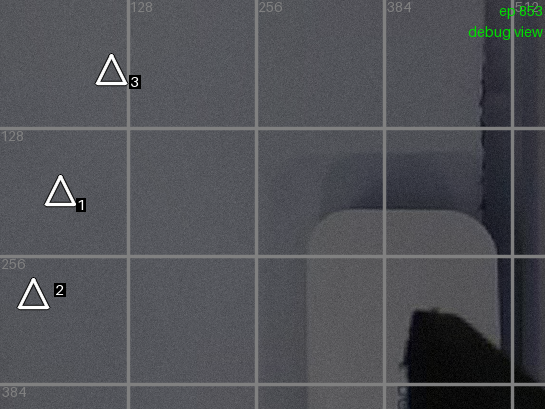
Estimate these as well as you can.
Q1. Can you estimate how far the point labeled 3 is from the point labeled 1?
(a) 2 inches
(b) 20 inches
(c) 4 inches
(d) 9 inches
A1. (a) 2 inches

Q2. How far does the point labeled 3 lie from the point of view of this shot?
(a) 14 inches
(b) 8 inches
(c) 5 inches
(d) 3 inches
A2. (a) 14 inches

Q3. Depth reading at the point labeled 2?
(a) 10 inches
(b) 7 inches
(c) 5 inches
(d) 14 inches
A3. (d) 14 inches

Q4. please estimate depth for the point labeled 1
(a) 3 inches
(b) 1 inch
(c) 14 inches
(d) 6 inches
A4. (c) 14 inches

